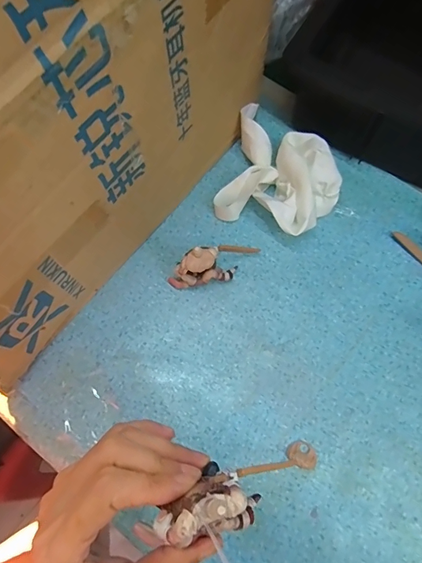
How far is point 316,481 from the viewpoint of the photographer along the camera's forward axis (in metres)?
0.319

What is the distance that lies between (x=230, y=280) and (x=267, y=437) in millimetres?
143

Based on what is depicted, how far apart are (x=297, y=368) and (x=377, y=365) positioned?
0.071m

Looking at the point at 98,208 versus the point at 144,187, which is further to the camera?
the point at 144,187

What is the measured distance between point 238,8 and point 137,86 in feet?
0.342

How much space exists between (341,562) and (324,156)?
13.47 inches

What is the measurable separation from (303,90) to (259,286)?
0.631ft

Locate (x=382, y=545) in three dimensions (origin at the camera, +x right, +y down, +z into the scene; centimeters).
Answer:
(13.5, 20.8, 30.6)

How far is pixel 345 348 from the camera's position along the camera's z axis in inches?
13.82

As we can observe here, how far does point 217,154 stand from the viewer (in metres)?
0.402

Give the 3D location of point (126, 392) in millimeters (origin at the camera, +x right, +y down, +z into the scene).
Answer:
(-74, 97, 341)

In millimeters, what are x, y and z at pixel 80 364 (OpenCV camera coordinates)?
(-117, 75, 351)

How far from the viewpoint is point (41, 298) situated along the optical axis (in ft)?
0.956

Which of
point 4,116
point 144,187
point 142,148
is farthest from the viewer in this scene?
point 144,187

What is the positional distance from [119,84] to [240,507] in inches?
8.72

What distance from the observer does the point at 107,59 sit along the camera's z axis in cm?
19.8

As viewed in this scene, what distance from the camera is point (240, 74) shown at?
0.331 m

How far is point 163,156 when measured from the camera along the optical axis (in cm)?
30.9

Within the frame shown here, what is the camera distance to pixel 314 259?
378 mm

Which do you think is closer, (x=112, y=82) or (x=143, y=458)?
(x=143, y=458)

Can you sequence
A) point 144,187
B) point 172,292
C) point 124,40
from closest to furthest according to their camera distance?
point 124,40 < point 144,187 < point 172,292

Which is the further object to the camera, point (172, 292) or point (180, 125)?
point (172, 292)

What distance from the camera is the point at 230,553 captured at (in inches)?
12.09
